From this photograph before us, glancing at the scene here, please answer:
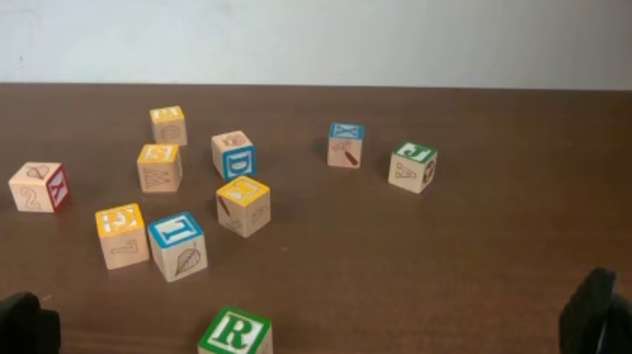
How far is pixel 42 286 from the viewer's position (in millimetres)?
324

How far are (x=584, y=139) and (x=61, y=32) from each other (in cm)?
60.6

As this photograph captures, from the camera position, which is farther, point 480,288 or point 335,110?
point 335,110

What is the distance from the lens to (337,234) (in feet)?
1.249

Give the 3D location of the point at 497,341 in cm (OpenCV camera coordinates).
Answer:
(10.7, 9.7, 30.5)

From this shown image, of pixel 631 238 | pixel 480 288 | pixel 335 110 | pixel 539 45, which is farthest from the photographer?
pixel 539 45

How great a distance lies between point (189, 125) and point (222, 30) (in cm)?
13.5

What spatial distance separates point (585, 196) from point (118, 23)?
526mm

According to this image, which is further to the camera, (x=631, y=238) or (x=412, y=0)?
(x=412, y=0)

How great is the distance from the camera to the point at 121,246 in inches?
13.14

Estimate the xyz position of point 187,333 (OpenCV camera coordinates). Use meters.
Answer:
(-0.078, 0.095, 0.299)

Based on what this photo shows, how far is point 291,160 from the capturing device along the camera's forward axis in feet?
1.533

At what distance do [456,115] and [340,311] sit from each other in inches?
12.66

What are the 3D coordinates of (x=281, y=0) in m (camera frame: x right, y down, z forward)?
(-0.041, -0.206, 0.557)

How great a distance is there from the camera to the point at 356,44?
1.937 feet

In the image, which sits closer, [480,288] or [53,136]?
[480,288]

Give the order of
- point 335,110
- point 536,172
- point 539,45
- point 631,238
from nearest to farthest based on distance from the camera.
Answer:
point 631,238 → point 536,172 → point 335,110 → point 539,45

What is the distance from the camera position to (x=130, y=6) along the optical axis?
0.554 m

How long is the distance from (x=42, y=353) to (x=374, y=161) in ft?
1.318

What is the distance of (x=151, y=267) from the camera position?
0.343 meters

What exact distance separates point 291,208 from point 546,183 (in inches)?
9.11

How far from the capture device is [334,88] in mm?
618

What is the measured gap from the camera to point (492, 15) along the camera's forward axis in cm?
58.0
